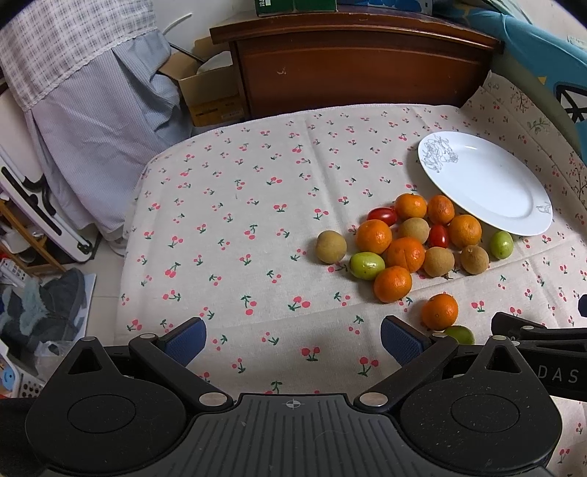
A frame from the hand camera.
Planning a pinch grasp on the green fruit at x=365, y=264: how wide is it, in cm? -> Roughly 3.0 cm.
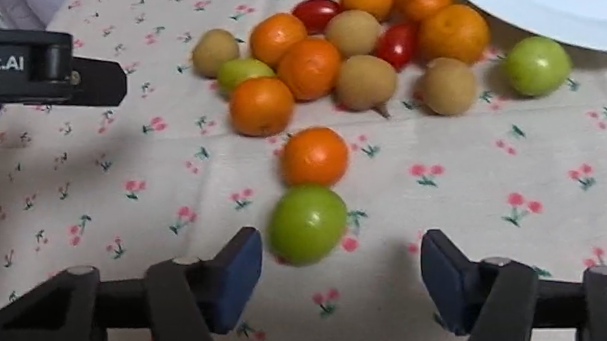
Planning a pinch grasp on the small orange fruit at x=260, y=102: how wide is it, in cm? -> Roughly 3.2 cm.
